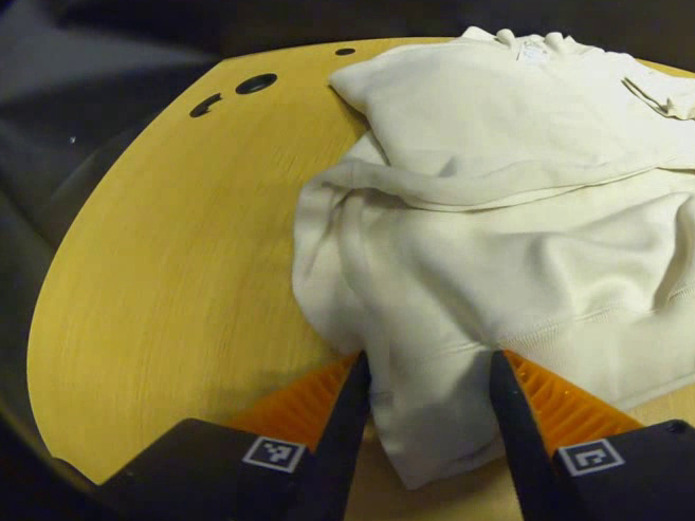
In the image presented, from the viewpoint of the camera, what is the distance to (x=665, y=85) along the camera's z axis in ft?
0.68

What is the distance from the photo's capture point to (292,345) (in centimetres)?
16.9

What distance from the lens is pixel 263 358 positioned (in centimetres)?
16.7

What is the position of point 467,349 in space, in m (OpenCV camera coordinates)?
(0.049, 0.044, 0.134)

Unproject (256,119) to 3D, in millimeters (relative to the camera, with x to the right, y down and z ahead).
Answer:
(-102, -158, 316)

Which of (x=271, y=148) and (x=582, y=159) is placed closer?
(x=582, y=159)

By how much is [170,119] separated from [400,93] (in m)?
0.32

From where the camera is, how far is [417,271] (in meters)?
0.16

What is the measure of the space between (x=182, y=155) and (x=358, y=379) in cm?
30.4

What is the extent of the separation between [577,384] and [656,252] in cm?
9.9

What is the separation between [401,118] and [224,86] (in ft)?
1.07

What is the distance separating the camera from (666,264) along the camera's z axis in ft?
0.40

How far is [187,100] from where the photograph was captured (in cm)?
40.4

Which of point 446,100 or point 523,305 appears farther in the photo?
point 446,100

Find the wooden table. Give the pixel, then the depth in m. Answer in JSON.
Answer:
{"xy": [166, 255], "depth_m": 0.227}

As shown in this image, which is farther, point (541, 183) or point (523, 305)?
point (541, 183)

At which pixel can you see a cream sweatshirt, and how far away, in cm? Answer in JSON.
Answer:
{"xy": [546, 235], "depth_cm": 15.0}

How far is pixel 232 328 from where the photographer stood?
0.596 ft

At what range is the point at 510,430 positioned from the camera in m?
0.09
